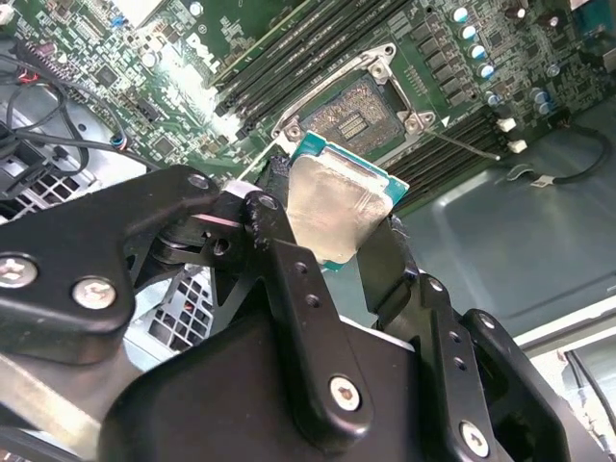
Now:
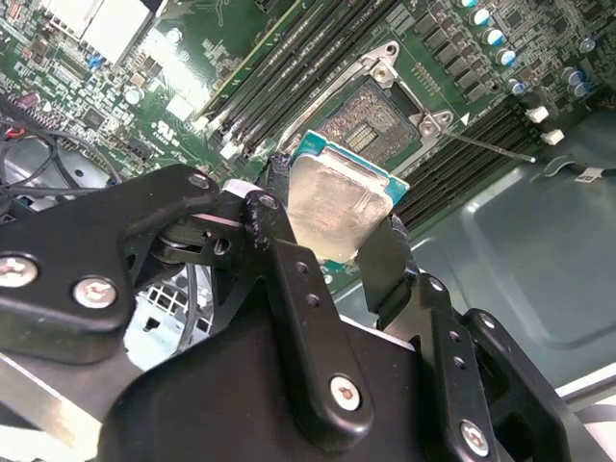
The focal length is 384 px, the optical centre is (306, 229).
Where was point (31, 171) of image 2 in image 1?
[35, 120]
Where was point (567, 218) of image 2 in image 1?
[521, 215]
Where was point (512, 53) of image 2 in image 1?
[491, 68]
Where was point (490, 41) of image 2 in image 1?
[473, 55]
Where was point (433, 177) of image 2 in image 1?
[411, 171]
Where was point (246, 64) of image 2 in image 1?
[260, 45]
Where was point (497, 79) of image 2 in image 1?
[476, 89]
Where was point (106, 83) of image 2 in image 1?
[124, 43]
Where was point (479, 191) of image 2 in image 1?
[451, 187]
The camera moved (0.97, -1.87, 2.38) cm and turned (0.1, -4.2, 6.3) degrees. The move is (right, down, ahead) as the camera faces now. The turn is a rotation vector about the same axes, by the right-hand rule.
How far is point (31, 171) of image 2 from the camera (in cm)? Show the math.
In image 1: (35, 120)
Lens distortion: small
Corrected for the turn = (35, 120) rotated by (-0.1, 4.2, -6.3) degrees = (66, 153)
Disparity in x = 66 − 31 = 35 px
Pixels from centre = 66 − 306 = -240 px
Depth = (focal length × move right − pixels from centre × move ahead) / disparity = (384 × 0.97 − (-240) × 2.38) / 35 = (372.48 − (-571.2)) / 35 = 943.68 / 35 = 27.0 cm
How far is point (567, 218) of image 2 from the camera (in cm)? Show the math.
In image 1: (521, 215)
Lens distortion: small
Corrected for the turn = (521, 215) rotated by (-0.1, 4.2, -6.3) degrees = (557, 189)
Disparity in y = 189 − 218 = -29 px
Pixels from centre = 189 − 229 = -40 px
Depth = (focal length × move down − pixels from centre × move ahead) / disparity = (384 × (-1.87) − (-40) × 2.38) / (-29) = (-718.08 − (-95.2)) / (-29) = -622.88 / (-29) = 21.5 cm
